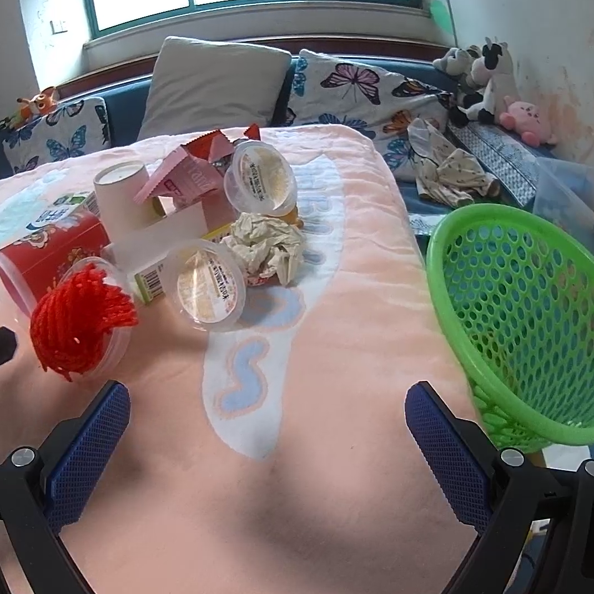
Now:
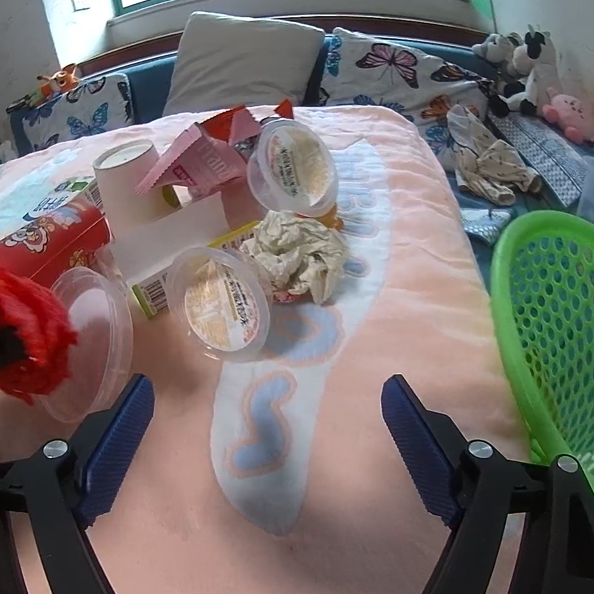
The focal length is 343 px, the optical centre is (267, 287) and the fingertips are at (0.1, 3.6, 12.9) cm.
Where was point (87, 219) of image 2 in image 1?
[85, 224]
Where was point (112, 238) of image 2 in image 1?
[111, 240]
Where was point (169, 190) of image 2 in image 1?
[156, 201]
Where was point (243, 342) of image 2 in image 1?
[225, 313]
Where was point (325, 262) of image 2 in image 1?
[287, 251]
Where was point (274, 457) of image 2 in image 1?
[254, 401]
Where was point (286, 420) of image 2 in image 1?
[262, 372]
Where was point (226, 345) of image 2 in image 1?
[212, 317]
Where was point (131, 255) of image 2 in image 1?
[129, 253]
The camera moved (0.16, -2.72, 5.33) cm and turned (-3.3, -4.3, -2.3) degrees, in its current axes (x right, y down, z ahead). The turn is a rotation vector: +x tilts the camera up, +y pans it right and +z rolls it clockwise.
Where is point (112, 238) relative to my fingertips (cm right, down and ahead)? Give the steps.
Same point in image 1: (111, 240)
Lens distortion: too large to triangulate
Depth ≈ 27.6 cm
Right of the camera ≈ -13.5 cm
Down from the camera ≈ -4.3 cm
From the fingertips = (right, down, depth) - fingertips = (-13.5, -4.3, 27.6) - (0.1, 3.6, 12.9) = (-13.6, -7.9, 14.7) cm
Is that point where the fingertips would close? no
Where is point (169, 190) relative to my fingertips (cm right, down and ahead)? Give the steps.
Same point in image 1: (156, 201)
Lens distortion: too large to triangulate
Depth ≈ 25.7 cm
Right of the camera ≈ -7.8 cm
Down from the camera ≈ -7.7 cm
From the fingertips = (right, down, depth) - fingertips = (-7.8, -7.7, 25.7) - (0.1, 3.6, 12.9) = (-7.9, -11.3, 12.8) cm
Is that point where the fingertips would close? no
